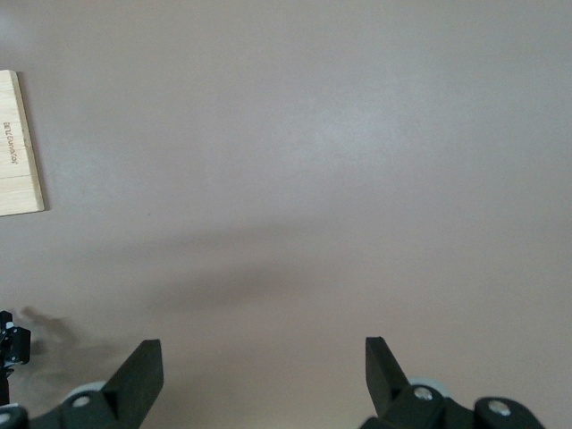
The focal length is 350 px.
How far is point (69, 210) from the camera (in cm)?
60.8
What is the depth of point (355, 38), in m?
0.557
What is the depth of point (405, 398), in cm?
10.3
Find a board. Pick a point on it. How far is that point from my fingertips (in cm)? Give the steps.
Where the fingertips would meet: pixel (265, 341), depth ~ 16.4 cm
Board: pixel (21, 192), depth ~ 59.1 cm
Ahead = object depth - fingertip depth = 59.1 - 16.4 = 42.7 cm
Right of the fingertips ~ -45.0 cm
Down from the fingertips ~ -10.0 cm
Distance = sqrt(ahead**2 + right**2 + down**2) = sqrt(42.7**2 + (-45.0)**2 + (-10.0)**2) = 62.8 cm
